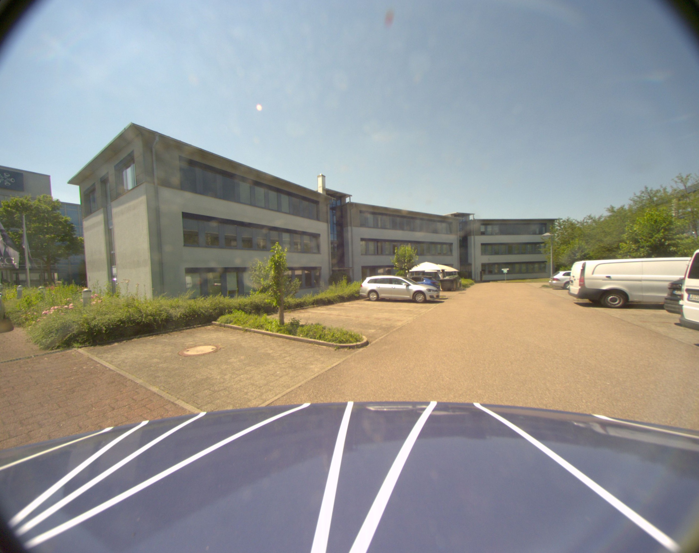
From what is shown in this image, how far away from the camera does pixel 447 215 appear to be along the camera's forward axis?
39.3 meters

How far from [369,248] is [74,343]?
25.6 m

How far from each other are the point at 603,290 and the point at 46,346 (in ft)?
54.8

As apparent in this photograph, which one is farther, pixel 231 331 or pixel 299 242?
pixel 299 242

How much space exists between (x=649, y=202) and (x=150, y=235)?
134 ft

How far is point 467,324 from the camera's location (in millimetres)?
7846

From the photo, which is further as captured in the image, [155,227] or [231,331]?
[155,227]

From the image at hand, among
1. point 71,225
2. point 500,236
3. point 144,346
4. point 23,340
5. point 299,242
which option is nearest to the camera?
point 144,346

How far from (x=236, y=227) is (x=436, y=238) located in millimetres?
27417

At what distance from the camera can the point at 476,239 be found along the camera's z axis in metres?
39.3

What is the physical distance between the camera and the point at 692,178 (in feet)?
63.4

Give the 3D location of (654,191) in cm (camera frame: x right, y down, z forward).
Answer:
(2785, -801, 2255)

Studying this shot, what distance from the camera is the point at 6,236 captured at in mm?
17536

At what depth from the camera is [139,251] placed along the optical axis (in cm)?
1344

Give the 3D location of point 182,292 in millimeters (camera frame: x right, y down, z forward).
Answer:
(-9638, 737, 14016)

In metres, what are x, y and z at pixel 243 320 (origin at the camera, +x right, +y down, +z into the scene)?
(-3.38, 1.28, 7.71)

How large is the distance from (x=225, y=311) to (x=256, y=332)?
213cm

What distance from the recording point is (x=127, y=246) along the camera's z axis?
1441cm

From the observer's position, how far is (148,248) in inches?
500

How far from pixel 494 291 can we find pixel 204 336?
20.6 m

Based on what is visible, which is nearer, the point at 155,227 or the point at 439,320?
the point at 439,320

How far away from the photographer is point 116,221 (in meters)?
15.3

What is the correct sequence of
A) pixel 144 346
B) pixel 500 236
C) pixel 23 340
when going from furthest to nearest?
pixel 500 236, pixel 23 340, pixel 144 346
